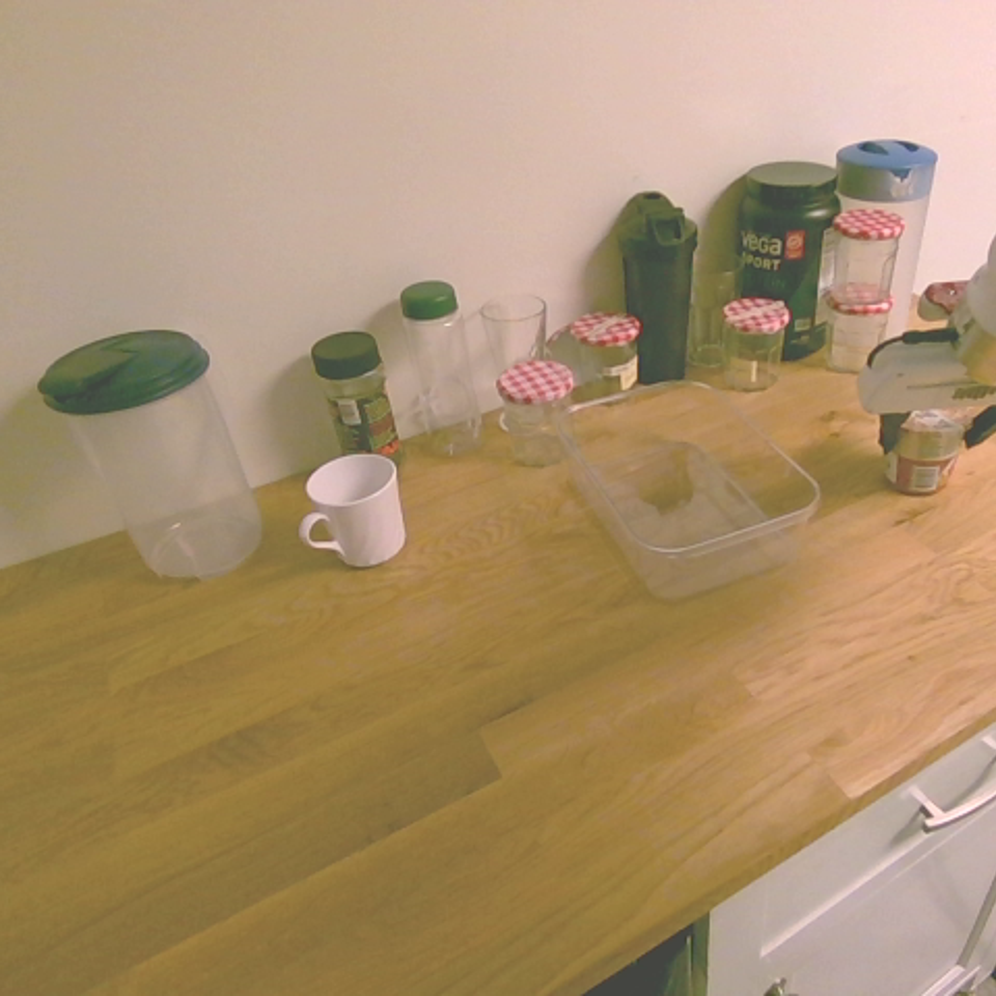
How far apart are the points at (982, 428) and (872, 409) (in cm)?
14.9
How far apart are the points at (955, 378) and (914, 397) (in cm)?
3.6
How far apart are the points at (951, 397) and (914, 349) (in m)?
0.07
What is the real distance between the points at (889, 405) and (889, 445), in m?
0.09
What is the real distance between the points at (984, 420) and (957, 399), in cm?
9.1
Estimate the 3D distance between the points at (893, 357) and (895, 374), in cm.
1.4
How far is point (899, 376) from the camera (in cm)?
67.6
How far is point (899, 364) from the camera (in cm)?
66.7
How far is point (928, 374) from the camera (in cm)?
67.7
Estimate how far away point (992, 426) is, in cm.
78.2
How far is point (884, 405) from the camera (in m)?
0.72
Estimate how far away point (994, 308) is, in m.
0.60
